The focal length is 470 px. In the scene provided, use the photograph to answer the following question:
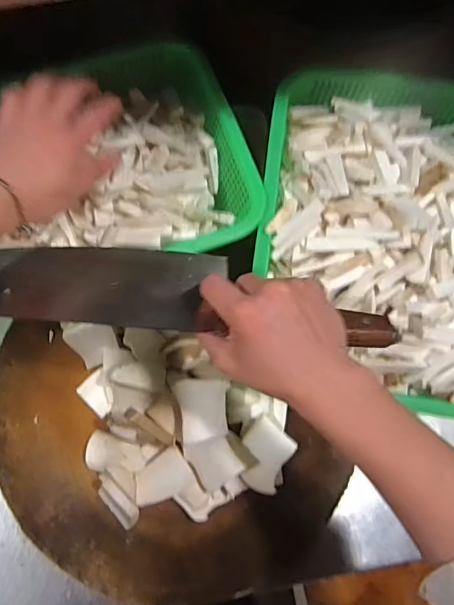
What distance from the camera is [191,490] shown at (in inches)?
19.86

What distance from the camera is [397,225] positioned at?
484 mm

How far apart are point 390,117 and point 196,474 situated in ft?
1.559

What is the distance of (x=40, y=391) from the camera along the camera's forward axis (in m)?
0.533

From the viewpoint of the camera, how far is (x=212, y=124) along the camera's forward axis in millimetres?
558

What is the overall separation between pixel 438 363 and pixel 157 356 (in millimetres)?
283

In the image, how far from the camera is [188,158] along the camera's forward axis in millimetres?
552

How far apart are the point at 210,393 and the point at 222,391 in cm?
1.2

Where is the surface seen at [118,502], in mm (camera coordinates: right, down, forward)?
(-112, 203, 466)

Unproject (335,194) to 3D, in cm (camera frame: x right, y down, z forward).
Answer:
(11.0, -11.4, 51.1)

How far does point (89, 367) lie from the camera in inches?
21.18

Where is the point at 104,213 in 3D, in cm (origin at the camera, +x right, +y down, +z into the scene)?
(-12.9, -9.2, 46.9)

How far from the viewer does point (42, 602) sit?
20.81 inches

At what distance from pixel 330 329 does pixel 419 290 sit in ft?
0.580

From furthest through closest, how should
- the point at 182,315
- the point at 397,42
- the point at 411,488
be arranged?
1. the point at 397,42
2. the point at 182,315
3. the point at 411,488

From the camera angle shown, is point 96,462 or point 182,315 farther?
point 96,462

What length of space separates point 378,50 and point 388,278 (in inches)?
16.93

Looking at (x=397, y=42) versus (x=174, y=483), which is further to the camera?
(x=397, y=42)

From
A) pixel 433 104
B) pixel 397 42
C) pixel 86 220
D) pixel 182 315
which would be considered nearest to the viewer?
pixel 182 315

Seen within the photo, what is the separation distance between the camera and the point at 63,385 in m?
0.538

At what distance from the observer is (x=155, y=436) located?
1.569 feet

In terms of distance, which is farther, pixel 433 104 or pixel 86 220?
pixel 433 104
